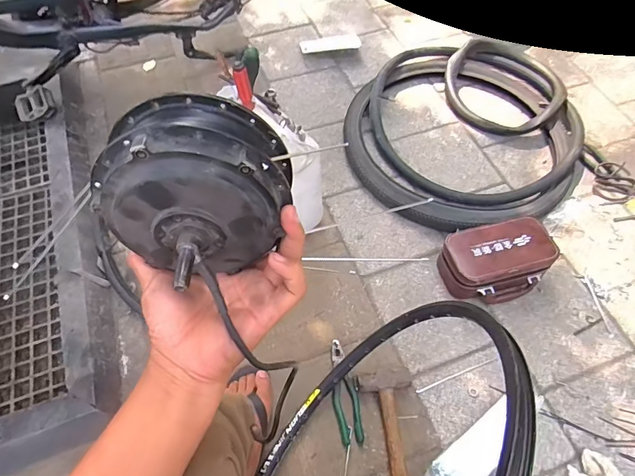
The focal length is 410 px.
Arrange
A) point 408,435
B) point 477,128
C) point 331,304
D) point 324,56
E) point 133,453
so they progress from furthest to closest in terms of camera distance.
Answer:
1. point 324,56
2. point 477,128
3. point 331,304
4. point 408,435
5. point 133,453

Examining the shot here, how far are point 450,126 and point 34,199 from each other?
119.9 cm

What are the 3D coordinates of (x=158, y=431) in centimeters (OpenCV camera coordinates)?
(-12.1, 14.7, 31.1)

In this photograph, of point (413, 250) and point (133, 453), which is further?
point (413, 250)

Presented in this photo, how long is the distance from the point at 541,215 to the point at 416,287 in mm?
373

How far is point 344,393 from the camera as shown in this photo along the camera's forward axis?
2.749 ft

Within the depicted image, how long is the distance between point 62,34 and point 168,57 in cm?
32.9

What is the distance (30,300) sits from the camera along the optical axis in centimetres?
100.3

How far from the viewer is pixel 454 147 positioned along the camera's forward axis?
1.16m

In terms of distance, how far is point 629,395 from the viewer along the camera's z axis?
0.83 metres

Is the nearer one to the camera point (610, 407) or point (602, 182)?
point (610, 407)

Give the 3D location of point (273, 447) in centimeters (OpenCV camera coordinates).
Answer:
(-8.4, 40.3, 79.0)

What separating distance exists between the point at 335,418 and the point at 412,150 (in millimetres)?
732

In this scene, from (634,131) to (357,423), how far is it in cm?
110.4

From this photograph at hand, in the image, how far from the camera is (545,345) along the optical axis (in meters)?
0.89

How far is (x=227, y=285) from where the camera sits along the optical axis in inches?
14.50

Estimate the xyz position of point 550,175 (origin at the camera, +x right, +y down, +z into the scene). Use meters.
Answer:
(0.601, -0.160, 1.058)

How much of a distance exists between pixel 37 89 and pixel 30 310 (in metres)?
0.61

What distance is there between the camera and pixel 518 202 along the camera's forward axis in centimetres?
104.3

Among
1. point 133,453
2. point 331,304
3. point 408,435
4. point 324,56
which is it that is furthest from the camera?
point 324,56

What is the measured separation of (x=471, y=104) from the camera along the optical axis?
1232 millimetres

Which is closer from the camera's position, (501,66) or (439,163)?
(439,163)

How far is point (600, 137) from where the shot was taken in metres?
1.14
